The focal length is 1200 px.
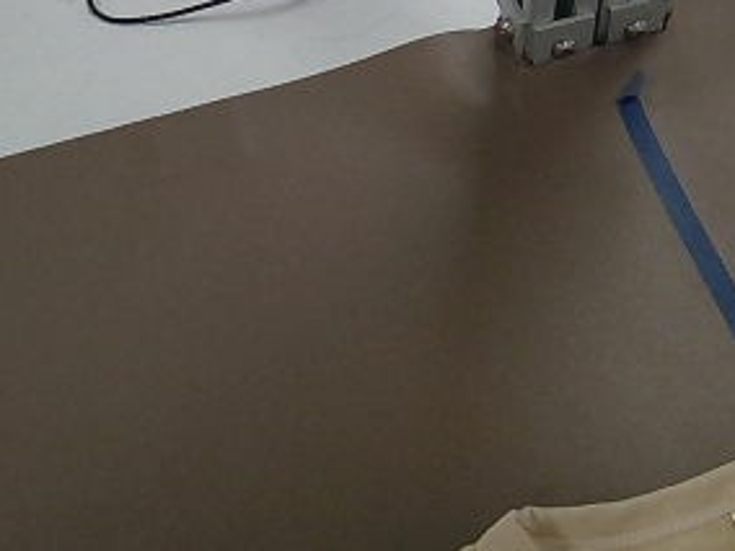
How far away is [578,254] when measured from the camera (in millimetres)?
472

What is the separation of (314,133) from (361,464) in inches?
6.06

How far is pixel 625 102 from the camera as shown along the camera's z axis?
510mm

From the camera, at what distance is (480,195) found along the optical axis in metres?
0.490

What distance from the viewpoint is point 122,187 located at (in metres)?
0.506

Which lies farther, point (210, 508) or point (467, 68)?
point (467, 68)

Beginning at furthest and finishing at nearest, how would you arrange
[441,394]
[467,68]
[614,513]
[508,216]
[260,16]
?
1. [260,16]
2. [467,68]
3. [508,216]
4. [441,394]
5. [614,513]

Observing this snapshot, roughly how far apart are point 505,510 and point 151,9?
1.362ft

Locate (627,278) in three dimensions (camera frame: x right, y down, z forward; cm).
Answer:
(9.9, 0.1, 46.6)

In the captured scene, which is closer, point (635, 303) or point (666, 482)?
point (666, 482)

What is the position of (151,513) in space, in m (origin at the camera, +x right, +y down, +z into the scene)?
(-0.077, 0.085, 0.427)

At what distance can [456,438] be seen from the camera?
1.428 ft

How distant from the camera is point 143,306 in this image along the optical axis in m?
0.473

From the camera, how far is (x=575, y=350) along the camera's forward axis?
1.478ft

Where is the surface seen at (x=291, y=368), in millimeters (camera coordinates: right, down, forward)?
(-29, 35, 454)

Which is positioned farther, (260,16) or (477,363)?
(260,16)

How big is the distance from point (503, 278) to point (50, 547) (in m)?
0.196

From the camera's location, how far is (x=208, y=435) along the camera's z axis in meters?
0.442

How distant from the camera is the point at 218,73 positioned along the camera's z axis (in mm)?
676

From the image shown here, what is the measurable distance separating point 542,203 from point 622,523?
135 millimetres

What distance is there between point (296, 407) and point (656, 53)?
0.223 m

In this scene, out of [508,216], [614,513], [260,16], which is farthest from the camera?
[260,16]

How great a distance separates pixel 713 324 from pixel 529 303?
0.067 metres
